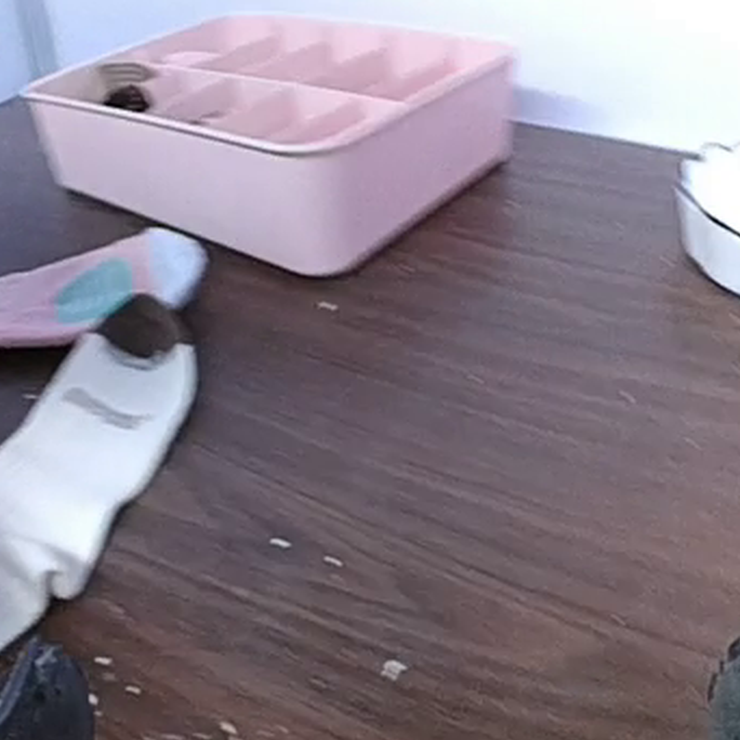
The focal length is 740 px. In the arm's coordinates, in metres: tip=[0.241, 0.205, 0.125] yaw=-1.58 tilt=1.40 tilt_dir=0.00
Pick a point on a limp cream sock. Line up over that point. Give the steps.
Limp cream sock: at (11, 546)
Spot straight below the gripper: below the image
Error right in the image: about -0.160 m
Error up in the image: about 0.115 m
Image right, in the arm's axes = (cos(yaw), sin(yaw)) = (cos(-1.58), sin(-1.58)) = (-0.009, -1.000)
Image up, in the arm's axes = (-sin(yaw), cos(yaw)) = (1.000, -0.009)
Move = error right * image right + error up * image up = -0.160 * (-0.009, -1.000) + 0.115 * (1.000, -0.009) = (0.116, 0.159) m
New position = tip + move = (0.241, 0.205) + (0.116, 0.159) = (0.357, 0.364) m
Distance to move = sqrt(0.116^2 + 0.159^2) = 0.197 m
Lined up before the move (within 0.02 m)? 0.197 >= 0.02, so no
